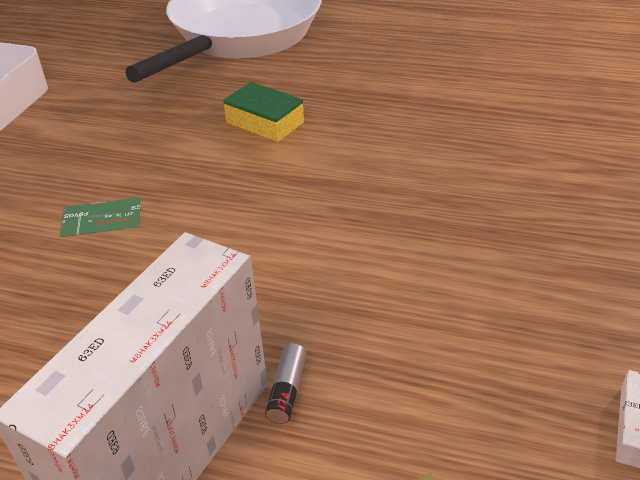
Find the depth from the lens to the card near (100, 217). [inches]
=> 33 inches
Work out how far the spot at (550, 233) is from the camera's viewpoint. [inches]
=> 31 inches
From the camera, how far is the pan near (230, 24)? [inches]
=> 47 inches
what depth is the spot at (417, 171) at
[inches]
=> 34 inches
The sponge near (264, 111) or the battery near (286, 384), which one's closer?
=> The battery
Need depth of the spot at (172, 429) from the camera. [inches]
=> 20 inches
